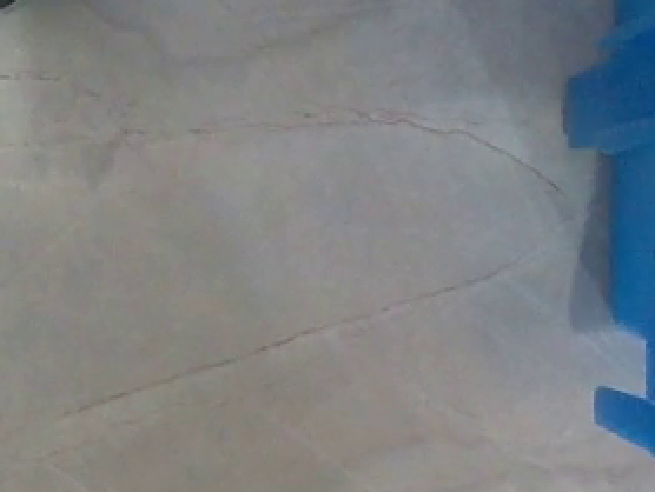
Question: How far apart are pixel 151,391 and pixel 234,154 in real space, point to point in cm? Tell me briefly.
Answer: 5.3 centimetres or so.

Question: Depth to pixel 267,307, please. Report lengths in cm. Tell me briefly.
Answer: Roughly 20.0 centimetres.

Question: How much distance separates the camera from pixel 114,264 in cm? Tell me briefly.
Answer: Pixel 114,264 sits about 19.7 centimetres away.

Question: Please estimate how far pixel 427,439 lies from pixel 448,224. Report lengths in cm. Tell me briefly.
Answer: My estimate is 4.8 centimetres.

